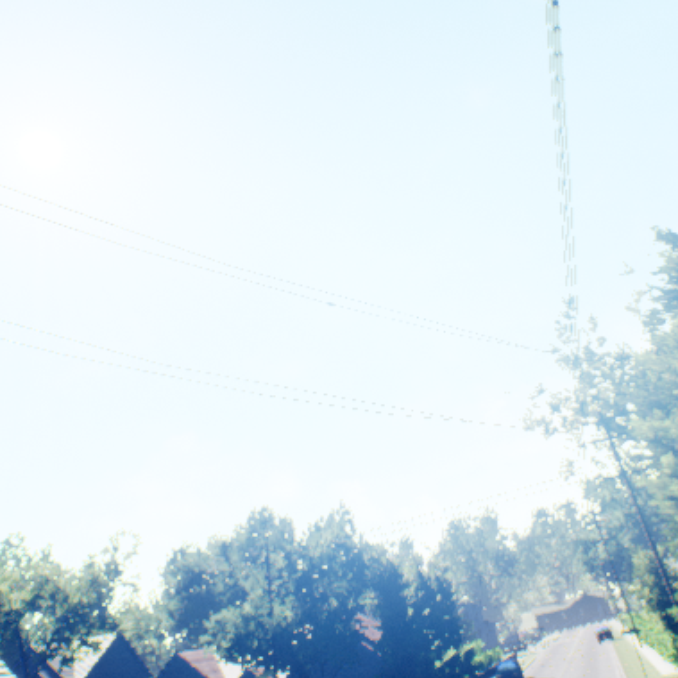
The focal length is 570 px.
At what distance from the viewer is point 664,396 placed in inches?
680

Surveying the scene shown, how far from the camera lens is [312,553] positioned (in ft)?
148

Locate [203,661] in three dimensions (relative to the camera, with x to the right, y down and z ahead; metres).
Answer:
(-11.67, 28.45, 56.15)

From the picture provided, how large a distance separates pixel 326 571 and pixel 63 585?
26754 millimetres

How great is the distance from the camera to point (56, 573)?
5418 centimetres

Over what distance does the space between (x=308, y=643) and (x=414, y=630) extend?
7.90 meters

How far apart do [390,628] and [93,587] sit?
2818 centimetres

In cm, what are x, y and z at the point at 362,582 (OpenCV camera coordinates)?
(232, 1945, 4889)

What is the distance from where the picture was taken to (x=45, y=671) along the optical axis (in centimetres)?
5909

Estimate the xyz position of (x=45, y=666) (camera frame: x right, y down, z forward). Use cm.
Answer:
(-2712, 3038, 6072)

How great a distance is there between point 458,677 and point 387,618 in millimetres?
11362

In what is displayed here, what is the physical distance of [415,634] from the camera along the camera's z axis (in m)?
42.6

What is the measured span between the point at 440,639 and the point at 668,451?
33.6 metres

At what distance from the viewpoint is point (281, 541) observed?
46281mm

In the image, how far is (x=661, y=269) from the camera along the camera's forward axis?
13884 millimetres

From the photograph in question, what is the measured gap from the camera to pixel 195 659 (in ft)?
183

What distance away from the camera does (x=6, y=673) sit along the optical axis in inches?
788

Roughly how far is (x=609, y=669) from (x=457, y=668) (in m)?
12.7
